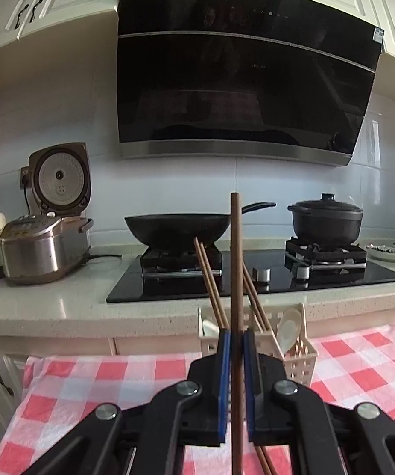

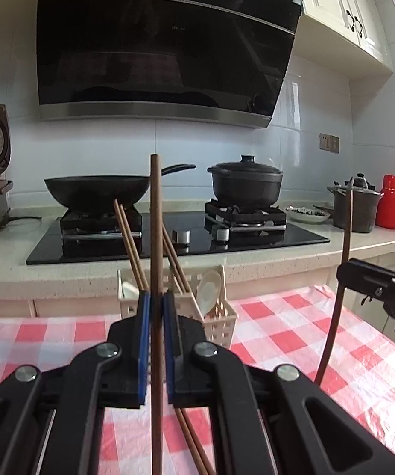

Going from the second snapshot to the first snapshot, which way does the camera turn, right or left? Left
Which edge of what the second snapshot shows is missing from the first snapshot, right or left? Right
